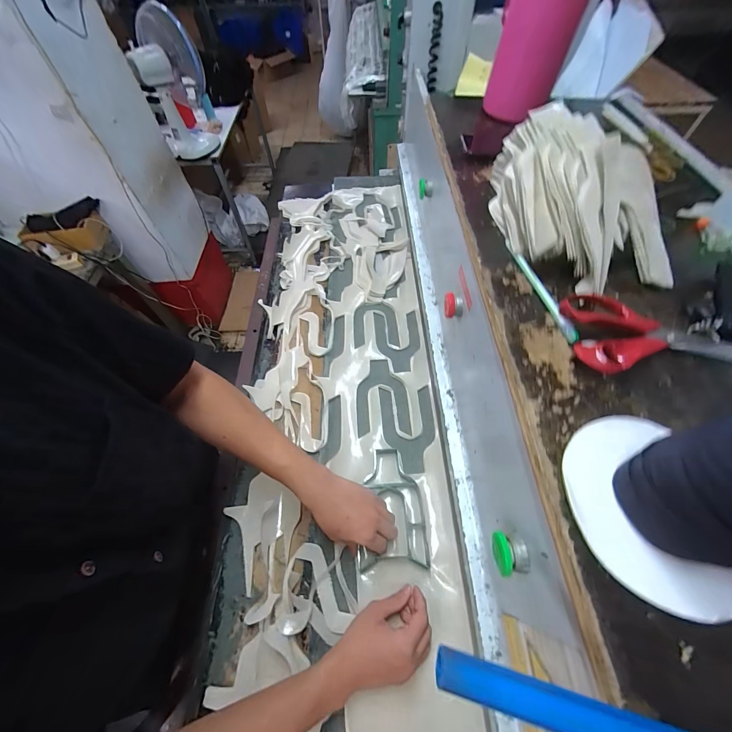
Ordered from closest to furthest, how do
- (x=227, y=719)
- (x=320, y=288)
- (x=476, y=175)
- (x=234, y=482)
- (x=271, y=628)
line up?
(x=227, y=719), (x=271, y=628), (x=476, y=175), (x=234, y=482), (x=320, y=288)

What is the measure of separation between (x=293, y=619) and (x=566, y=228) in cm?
60.5

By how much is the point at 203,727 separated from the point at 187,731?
0.01 m

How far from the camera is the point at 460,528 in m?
0.43

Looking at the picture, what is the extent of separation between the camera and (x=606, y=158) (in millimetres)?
335

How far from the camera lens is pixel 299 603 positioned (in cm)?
44.3

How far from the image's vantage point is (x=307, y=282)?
81.0 centimetres

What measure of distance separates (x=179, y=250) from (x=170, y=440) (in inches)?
68.58

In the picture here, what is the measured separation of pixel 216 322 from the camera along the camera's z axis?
2142mm

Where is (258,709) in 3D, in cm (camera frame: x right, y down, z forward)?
(-11.6, 37.3, 33.5)

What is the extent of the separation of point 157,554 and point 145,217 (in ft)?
5.77

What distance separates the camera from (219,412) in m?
0.41

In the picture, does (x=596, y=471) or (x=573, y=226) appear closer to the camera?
(x=596, y=471)

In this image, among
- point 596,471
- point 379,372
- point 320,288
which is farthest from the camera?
point 320,288

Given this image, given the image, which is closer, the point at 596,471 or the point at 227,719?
the point at 596,471

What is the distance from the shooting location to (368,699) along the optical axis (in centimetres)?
39.6

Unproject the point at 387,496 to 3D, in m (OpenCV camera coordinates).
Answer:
(0.037, 0.225, 0.531)

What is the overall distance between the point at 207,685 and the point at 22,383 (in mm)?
471

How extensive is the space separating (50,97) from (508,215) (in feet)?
5.46

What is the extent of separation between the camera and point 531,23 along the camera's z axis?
0.51 metres

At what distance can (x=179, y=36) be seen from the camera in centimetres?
161.4

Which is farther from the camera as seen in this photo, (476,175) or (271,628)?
(476,175)

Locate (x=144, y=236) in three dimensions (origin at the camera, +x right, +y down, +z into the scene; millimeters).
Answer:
(-1102, -644, 1538)
